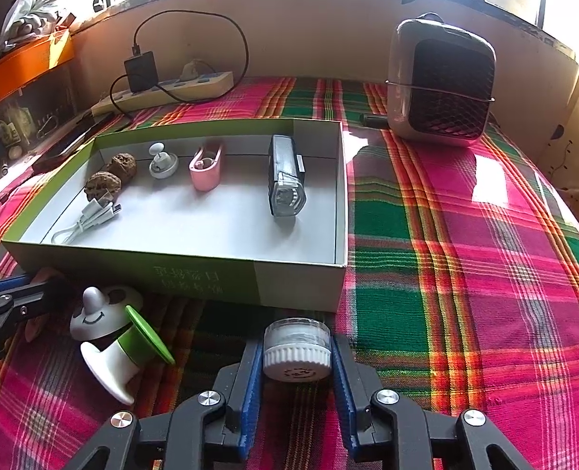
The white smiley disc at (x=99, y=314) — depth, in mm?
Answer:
about 112mm
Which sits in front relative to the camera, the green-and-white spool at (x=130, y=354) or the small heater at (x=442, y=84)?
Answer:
the green-and-white spool
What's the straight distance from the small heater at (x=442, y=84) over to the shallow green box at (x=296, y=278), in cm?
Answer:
about 23.8cm
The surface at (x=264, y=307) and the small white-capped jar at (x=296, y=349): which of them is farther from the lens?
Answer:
the surface at (x=264, y=307)
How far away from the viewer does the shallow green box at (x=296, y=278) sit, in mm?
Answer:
about 120mm
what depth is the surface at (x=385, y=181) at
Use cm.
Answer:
about 21.8cm
